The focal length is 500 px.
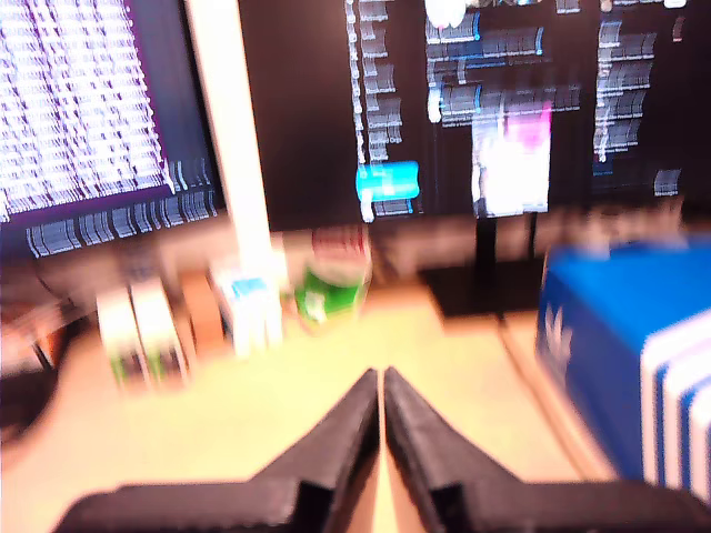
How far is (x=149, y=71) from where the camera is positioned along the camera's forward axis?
1.600 feet

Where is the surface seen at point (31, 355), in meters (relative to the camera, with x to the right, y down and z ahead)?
(-0.340, 0.080, 0.510)

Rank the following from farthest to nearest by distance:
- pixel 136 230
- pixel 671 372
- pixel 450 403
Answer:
pixel 136 230
pixel 450 403
pixel 671 372

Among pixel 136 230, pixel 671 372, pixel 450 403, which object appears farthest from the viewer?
pixel 136 230

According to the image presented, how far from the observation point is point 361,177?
528mm

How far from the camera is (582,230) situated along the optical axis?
0.710 metres

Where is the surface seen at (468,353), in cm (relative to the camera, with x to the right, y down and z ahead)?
(10.4, 8.0, 52.3)

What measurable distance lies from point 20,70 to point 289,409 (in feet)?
1.214

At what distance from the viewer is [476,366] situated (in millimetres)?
501

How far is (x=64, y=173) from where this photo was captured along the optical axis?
18.40 inches

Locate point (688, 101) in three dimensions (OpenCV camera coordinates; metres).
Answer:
(0.341, -0.188, 0.538)

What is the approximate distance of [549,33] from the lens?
1.652 ft

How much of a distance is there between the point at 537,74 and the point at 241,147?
0.328m

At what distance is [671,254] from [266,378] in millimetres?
395

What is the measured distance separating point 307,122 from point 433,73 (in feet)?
0.445

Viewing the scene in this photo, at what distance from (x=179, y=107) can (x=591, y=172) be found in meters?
0.443

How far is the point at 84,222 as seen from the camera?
1.603 ft

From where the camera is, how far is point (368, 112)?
50.9 centimetres

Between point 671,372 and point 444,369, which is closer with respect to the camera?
point 671,372

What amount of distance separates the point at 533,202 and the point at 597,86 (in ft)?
0.434

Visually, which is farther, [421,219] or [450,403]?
[421,219]

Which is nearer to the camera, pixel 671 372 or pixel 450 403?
pixel 671 372

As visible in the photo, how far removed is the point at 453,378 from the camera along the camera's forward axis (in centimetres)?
48.8
